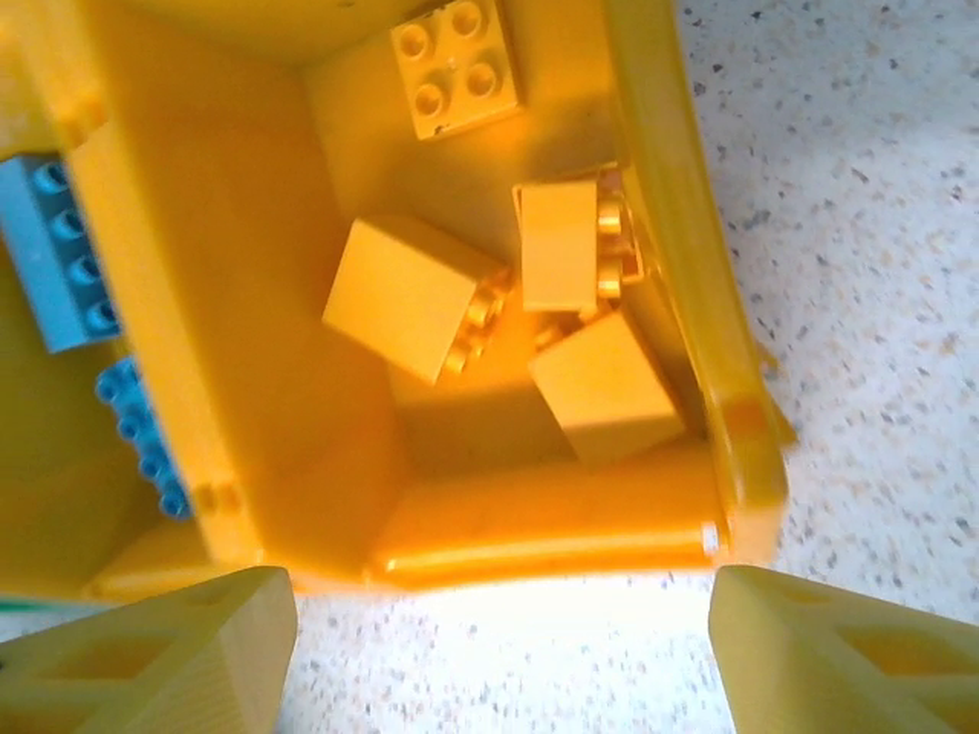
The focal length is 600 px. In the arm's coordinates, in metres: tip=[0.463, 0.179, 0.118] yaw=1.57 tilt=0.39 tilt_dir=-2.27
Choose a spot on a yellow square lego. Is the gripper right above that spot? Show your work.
Yellow square lego: pixel (416, 294)
Where the gripper would land: (589, 432)
Error right in the image ≈ -0.044 m
Error up in the image ≈ 0.041 m
Image right, in the arm's axes = (cos(yaw), sin(yaw)) = (cos(1.57), sin(1.57)) = (0.001, 1.000)
Image up, in the arm's axes = (-sin(yaw), cos(yaw)) = (-1.000, 0.001)
Move = error right × image right + error up × image up = -0.044 × (0.001, 1.000) + 0.041 × (-1.000, 0.001) = (-0.041, -0.044) m
Goal = tip + move = (0.463, 0.179) + (-0.041, -0.044) = (0.422, 0.135) m
Distance to move = √((-0.041)² + (-0.044)²) = 0.060 m
Lined up (within 0.02 m)? 0.060 ≥ 0.02, so no
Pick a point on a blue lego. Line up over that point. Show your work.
Blue lego: pixel (120, 390)
Where the gripper would land: (589, 432)
Error right in the image ≈ -0.170 m
Error up in the image ≈ 0.004 m
Image right, in the arm's axes = (cos(yaw), sin(yaw)) = (cos(1.57), sin(1.57)) = (0.001, 1.000)
Image up, in the arm's axes = (-sin(yaw), cos(yaw)) = (-1.000, 0.001)
Move = error right × image right + error up × image up = -0.170 × (0.001, 1.000) + 0.004 × (-1.000, 0.001) = (-0.004, -0.170) m
Goal = tip + move = (0.463, 0.179) + (-0.004, -0.170) = (0.459, 0.009) m
Distance to move = √((-0.004)² + (-0.170)²) = 0.170 m
Lined up before the move (within 0.02 m)? 0.170 ≥ 0.02, so no
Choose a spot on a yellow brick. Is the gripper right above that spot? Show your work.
Yellow brick: pixel (450, 52)
Where the gripper would land: (589, 432)
Error right in the image ≈ -0.041 m
Error up in the image ≈ 0.106 m
Image right, in the arm's axes = (cos(yaw), sin(yaw)) = (cos(1.57), sin(1.57)) = (0.001, 1.000)
Image up, in the arm's axes = (-sin(yaw), cos(yaw)) = (-1.000, 0.001)
Move = error right × image right + error up × image up = -0.041 × (0.001, 1.000) + 0.106 × (-1.000, 0.001) = (-0.106, -0.041) m
Goal = tip + move = (0.463, 0.179) + (-0.106, -0.041) = (0.357, 0.138) m
Distance to move = √((-0.106)² + (-0.041)²) = 0.114 m
Lined up (within 0.02 m)? 0.114 ≥ 0.02, so no
